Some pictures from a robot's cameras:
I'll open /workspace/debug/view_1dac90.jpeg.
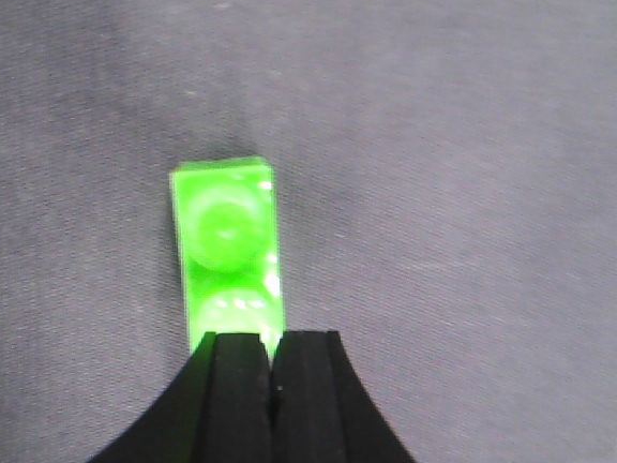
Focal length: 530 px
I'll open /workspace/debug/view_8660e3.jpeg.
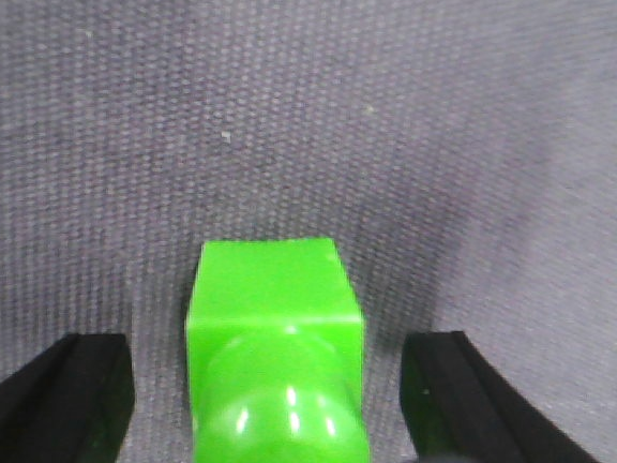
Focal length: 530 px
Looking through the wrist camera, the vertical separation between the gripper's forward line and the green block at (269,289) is 0.9 inches up.
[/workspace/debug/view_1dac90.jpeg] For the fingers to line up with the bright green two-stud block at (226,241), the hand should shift 0.4 inches to the left.
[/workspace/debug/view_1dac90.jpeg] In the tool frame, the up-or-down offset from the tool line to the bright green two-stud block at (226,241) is 0.2 inches up.
